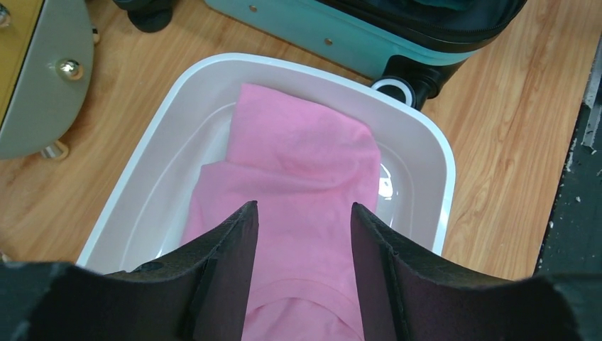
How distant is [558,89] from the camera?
37.0 cm

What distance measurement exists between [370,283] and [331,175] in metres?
0.20

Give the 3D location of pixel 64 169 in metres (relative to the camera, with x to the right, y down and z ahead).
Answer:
(-0.284, -0.005, 0.355)

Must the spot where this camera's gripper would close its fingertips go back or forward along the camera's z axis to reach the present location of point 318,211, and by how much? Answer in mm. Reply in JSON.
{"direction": "forward", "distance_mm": 145}

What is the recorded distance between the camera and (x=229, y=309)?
0.09 metres

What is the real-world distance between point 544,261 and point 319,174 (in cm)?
26.0

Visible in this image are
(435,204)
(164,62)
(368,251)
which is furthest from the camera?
(164,62)

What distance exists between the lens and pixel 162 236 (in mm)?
334

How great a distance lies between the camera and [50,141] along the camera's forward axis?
314 mm

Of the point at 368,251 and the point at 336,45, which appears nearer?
the point at 368,251

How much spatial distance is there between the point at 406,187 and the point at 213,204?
0.20 metres

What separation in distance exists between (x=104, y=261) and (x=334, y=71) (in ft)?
1.03

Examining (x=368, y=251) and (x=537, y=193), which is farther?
(x=537, y=193)

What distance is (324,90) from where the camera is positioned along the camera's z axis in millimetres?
304

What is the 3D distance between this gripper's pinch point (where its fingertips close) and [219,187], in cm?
14.7

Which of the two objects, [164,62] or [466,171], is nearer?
[466,171]

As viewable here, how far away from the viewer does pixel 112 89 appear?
378 millimetres

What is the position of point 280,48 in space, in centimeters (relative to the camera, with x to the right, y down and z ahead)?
(-3.3, -15.8, 38.8)

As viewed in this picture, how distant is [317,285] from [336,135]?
146 millimetres

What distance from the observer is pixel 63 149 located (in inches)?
13.68

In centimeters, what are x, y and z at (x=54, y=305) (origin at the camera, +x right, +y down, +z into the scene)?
(-2.7, 1.4, 3.2)

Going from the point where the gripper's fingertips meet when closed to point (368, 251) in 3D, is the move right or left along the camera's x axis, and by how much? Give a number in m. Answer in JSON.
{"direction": "right", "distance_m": 0.022}

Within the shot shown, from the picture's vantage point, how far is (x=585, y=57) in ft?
1.25

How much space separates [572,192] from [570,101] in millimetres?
114

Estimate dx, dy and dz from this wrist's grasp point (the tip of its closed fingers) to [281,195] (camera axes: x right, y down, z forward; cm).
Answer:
(-2.2, 0.3, 13.7)

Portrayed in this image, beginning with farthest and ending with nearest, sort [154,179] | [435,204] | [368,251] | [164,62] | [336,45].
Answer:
[164,62] → [336,45] → [154,179] → [435,204] → [368,251]

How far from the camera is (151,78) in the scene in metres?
0.38
